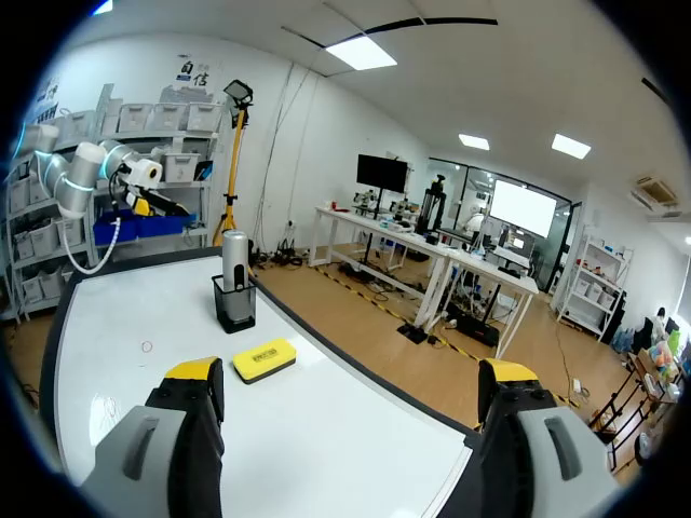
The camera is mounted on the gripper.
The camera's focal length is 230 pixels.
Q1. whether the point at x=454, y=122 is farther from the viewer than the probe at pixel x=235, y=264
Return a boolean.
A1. True

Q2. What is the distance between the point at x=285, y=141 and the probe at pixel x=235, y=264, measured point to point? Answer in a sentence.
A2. I'd say 8.8 feet.

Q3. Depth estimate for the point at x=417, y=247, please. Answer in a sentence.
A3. It's about 5.9 feet away.

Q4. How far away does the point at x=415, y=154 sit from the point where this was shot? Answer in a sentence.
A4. I'd estimate 15.7 feet.

